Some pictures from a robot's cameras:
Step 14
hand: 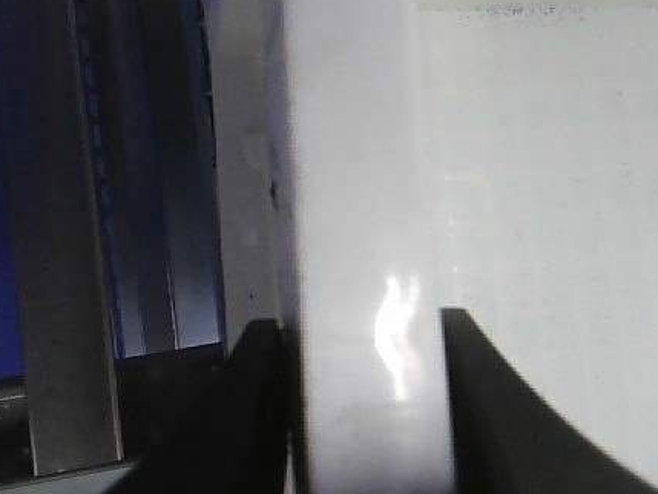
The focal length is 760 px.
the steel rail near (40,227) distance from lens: 33.2 cm.
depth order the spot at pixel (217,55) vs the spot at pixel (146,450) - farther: The spot at pixel (146,450).
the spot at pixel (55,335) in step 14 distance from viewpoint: 33.2 cm.
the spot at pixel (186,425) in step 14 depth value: 9.2 cm.
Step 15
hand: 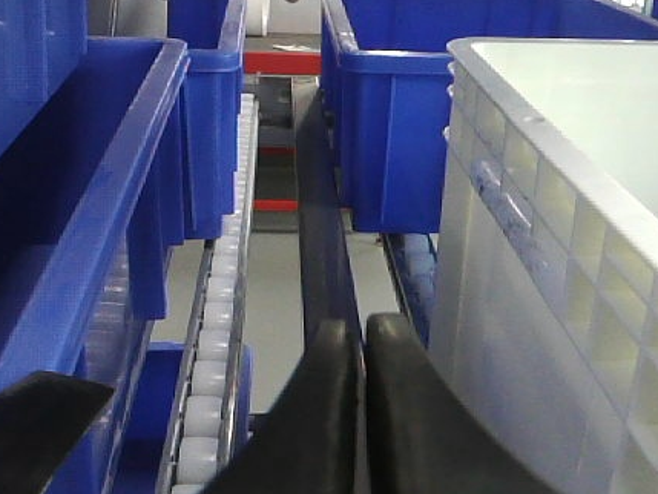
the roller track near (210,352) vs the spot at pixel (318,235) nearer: The roller track near (210,352).
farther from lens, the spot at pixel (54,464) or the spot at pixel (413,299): The spot at pixel (413,299).
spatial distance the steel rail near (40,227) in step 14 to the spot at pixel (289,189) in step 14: 27.3 cm.
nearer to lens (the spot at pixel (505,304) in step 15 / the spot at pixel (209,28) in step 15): The spot at pixel (505,304) in step 15.
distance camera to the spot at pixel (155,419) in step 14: 34.8 cm.
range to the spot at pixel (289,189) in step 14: 8.7 cm.
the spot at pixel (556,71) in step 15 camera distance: 40.3 cm.
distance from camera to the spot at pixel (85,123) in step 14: 33.8 cm.
